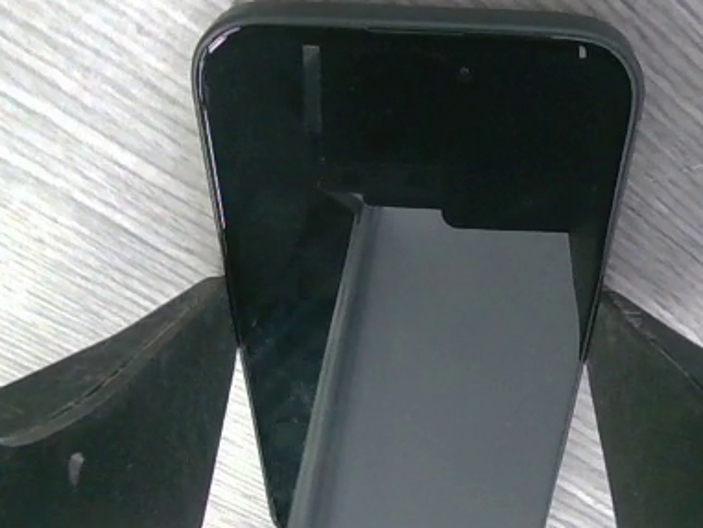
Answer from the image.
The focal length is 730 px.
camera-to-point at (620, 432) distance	5.1 in
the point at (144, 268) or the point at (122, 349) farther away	the point at (144, 268)
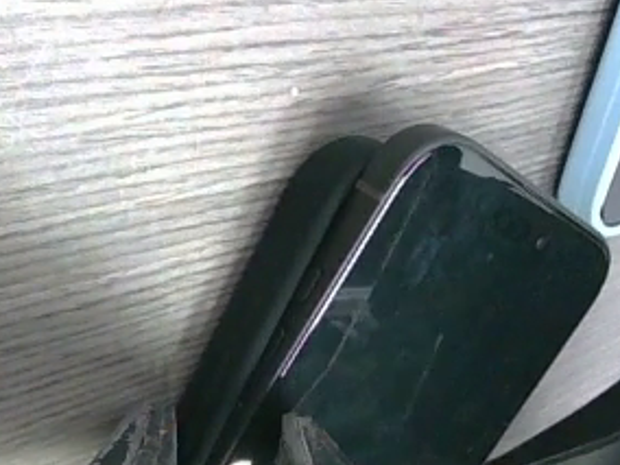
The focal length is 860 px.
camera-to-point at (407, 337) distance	6.0 in
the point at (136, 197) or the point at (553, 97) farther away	the point at (553, 97)
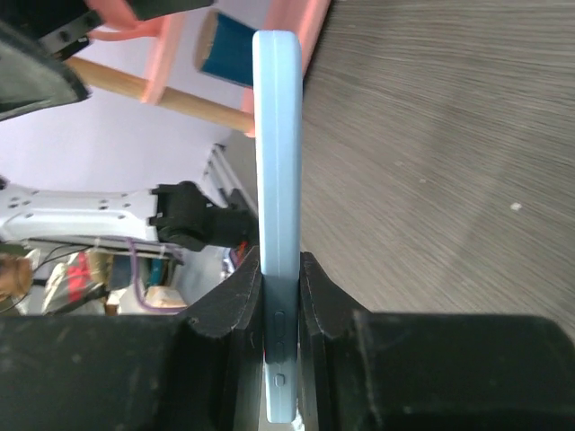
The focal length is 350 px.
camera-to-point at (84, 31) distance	8.5 in
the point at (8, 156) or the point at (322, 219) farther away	the point at (8, 156)
